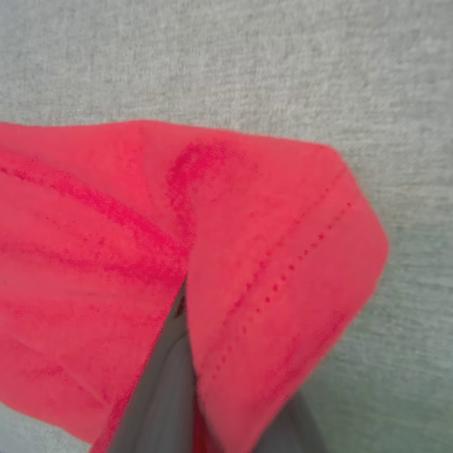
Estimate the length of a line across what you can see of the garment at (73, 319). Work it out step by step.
Real size: about 13.2 cm
Opposite edges: (61, 427), (95, 126)
Size in pixels = sqrt((95 - 61)^2 + (427 - 126)^2) = 303 px
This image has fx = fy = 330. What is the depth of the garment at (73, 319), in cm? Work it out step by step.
Distance = focal length * real size / size in pixels = 330 * 13.2 / 303 = 14.4 cm
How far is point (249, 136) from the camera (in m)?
0.098
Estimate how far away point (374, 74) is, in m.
0.086
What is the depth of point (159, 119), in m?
0.115
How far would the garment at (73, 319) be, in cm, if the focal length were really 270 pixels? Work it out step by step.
Distance = focal length * real size / size in pixels = 270 * 13.2 / 303 = 11.8 cm
